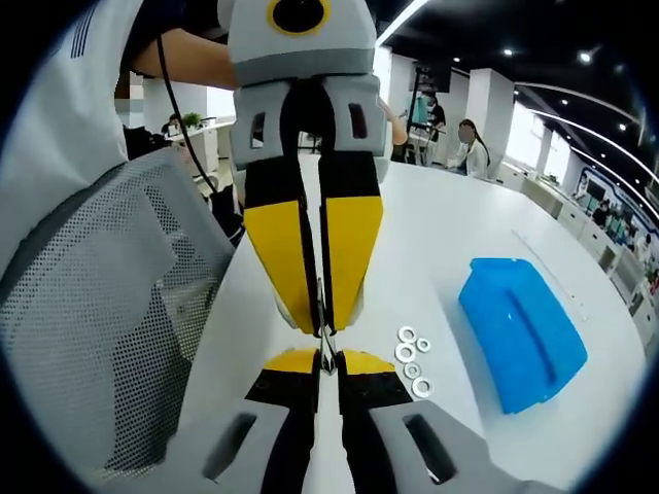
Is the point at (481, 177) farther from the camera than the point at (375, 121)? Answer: yes
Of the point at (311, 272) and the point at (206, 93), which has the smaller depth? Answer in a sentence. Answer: The nearer one is the point at (311, 272).
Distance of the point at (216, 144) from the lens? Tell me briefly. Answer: Approximately 114.0 inches.
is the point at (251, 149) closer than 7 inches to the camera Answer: yes
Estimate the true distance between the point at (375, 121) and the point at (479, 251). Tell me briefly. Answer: Approximately 12.6 inches.
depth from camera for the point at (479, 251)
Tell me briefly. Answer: 11.9 inches, roughly.
